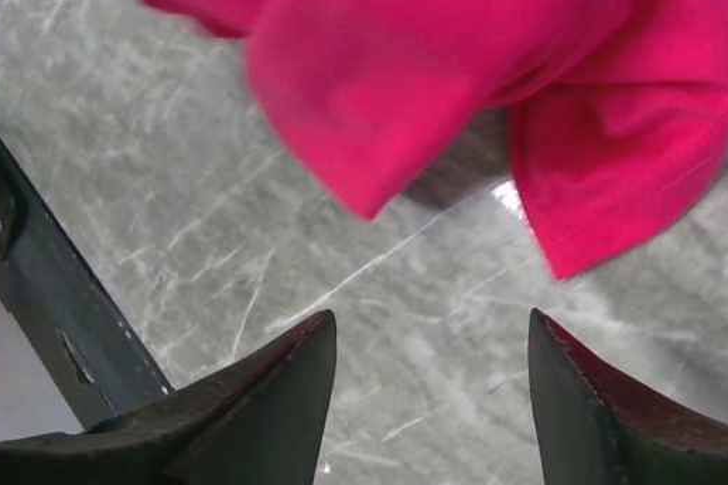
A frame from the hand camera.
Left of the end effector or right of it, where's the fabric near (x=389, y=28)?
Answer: left
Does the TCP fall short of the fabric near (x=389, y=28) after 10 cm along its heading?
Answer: no
